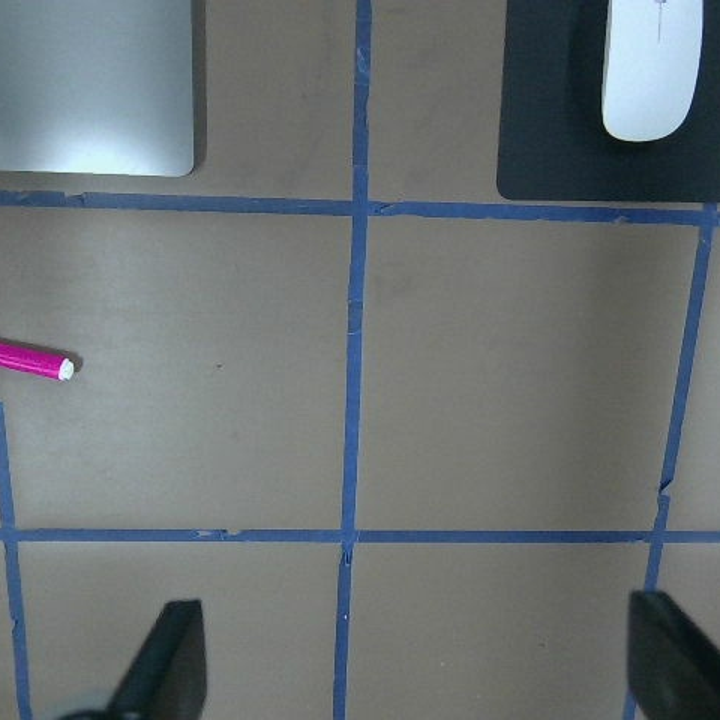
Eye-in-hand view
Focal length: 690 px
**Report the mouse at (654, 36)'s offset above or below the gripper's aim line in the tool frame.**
23.1 cm up

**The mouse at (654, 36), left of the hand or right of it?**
right

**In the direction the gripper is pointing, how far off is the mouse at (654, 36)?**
28.3 cm

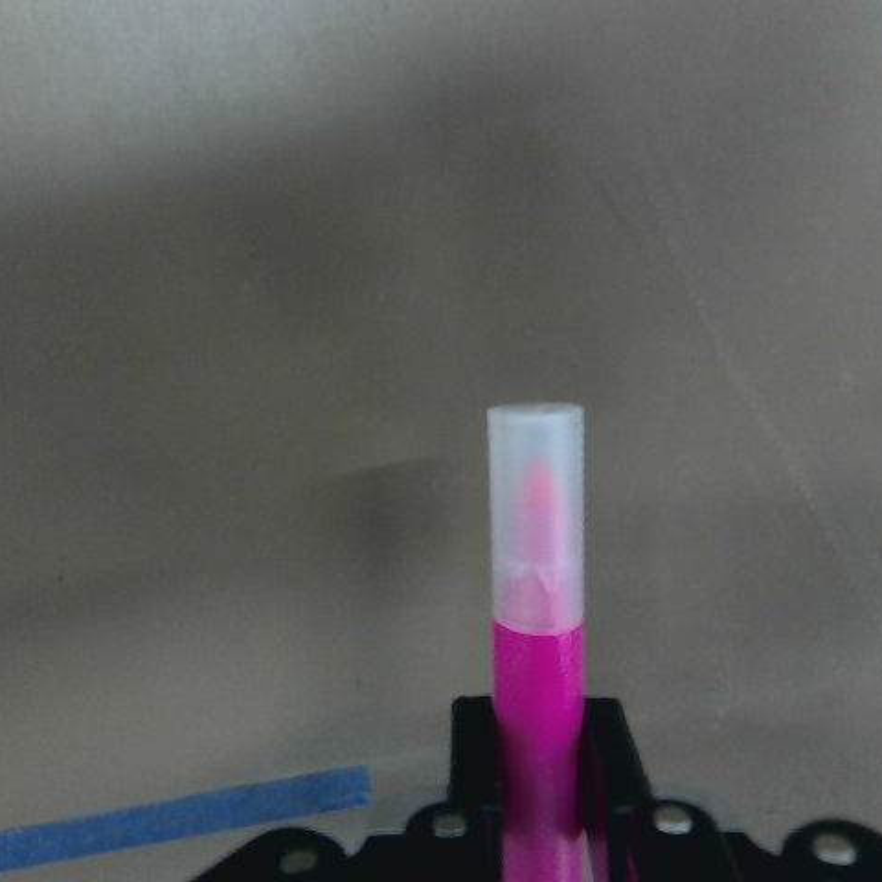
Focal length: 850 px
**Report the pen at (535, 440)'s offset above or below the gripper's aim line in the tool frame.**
6.0 cm up

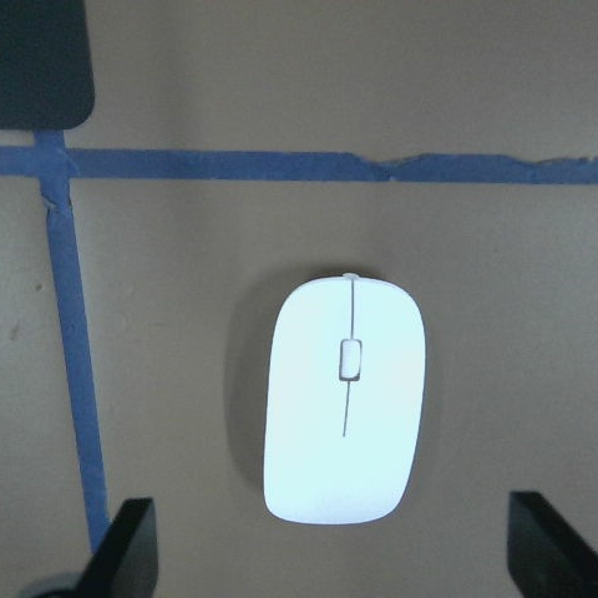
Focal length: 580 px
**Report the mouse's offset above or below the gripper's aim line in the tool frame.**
3.2 cm up

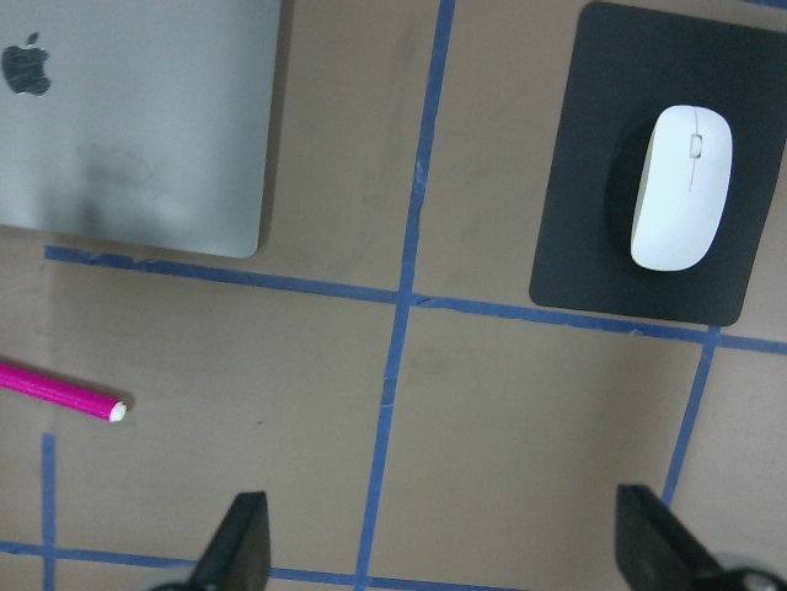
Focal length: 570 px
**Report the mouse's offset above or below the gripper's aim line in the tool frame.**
11.4 cm up

